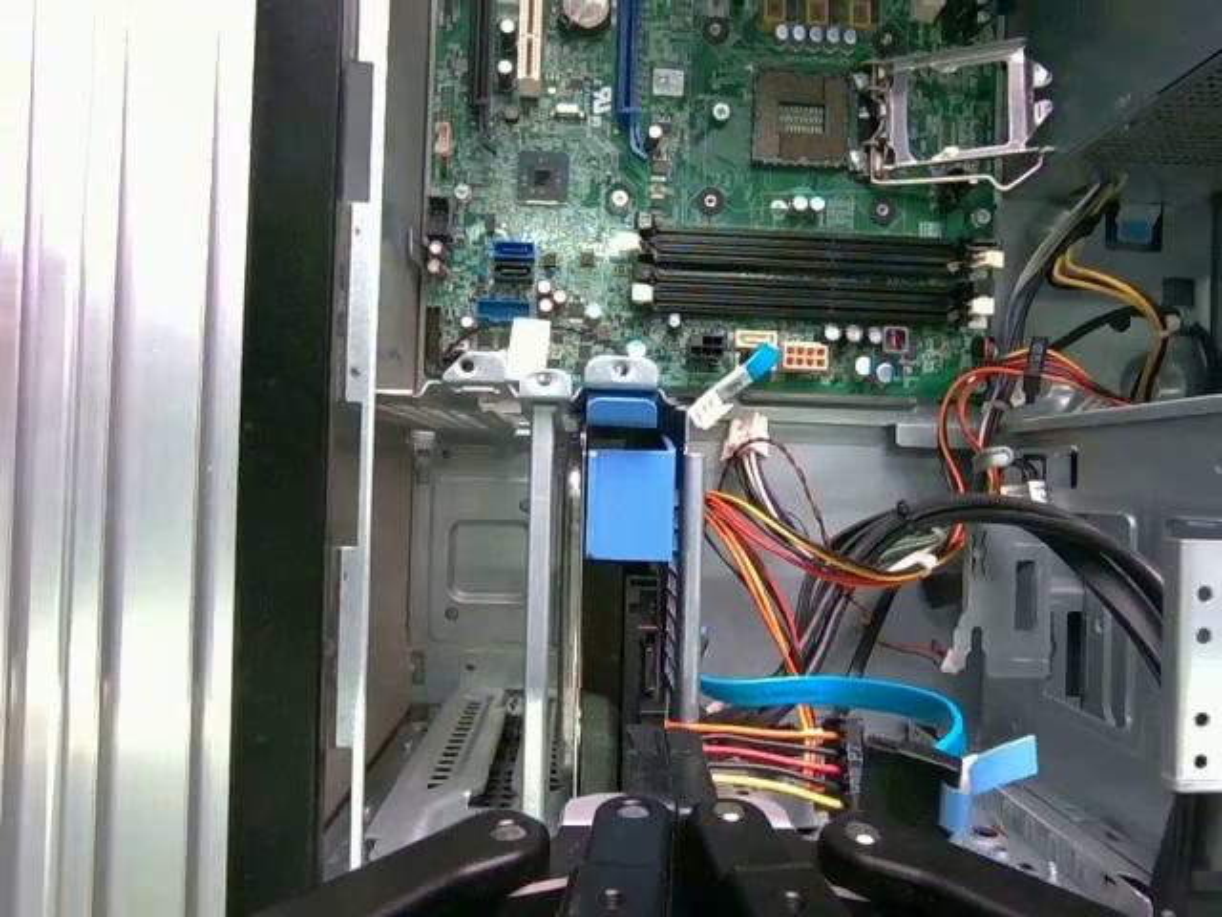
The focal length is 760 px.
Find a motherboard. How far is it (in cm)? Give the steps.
Position in the image: (652, 186)
Endpoints: (428, 198), (993, 198)
Span in the image = 993 - 428 = 565 px
True span ≈ 24.4 cm
Depth = focal length × true span / span in the image = 760 × 24.4 / 565 = 32.8 cm
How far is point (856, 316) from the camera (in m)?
0.320
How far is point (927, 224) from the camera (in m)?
0.329
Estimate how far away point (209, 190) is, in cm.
33.3
